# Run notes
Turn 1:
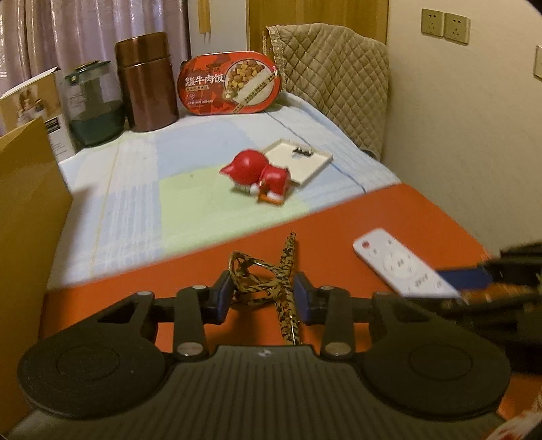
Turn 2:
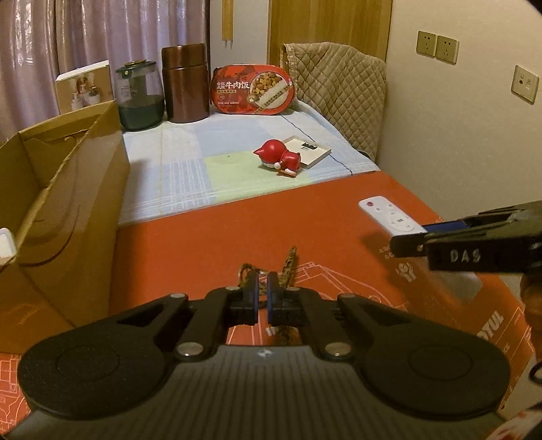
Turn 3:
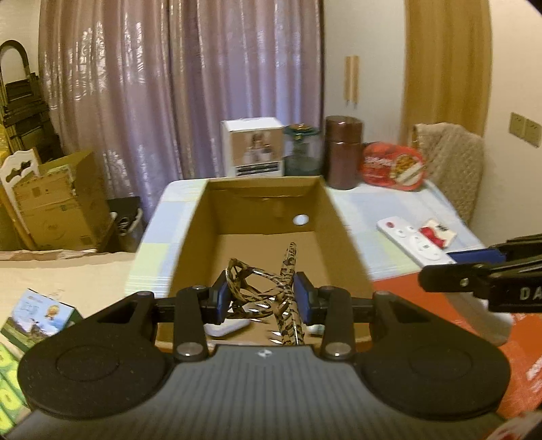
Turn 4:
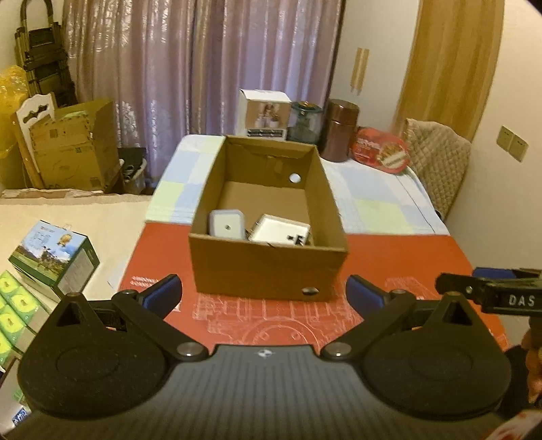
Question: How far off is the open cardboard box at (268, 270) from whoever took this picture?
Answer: approximately 346 mm

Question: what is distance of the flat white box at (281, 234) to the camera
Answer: approximately 450 mm

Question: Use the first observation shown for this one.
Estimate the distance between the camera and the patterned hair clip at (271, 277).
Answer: approximately 183 mm

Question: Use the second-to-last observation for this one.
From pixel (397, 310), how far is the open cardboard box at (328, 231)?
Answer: approximately 337 mm

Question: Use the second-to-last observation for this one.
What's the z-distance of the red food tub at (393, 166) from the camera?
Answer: approximately 668 mm

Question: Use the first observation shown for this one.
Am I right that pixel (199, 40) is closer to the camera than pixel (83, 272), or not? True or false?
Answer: false

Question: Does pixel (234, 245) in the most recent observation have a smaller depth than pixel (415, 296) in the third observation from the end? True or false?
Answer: false

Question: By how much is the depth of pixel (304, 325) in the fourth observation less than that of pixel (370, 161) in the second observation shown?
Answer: 73 mm

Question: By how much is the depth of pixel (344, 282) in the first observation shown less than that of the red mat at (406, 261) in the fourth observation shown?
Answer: 305 mm

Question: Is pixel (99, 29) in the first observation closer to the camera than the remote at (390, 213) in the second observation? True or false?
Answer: false

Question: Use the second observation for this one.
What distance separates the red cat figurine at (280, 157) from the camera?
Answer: approximately 381 mm

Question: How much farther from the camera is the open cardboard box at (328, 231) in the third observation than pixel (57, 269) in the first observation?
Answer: 221 mm

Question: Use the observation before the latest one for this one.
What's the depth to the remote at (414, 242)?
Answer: approximately 473 mm

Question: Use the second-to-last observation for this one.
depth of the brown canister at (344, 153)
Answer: approximately 644 mm

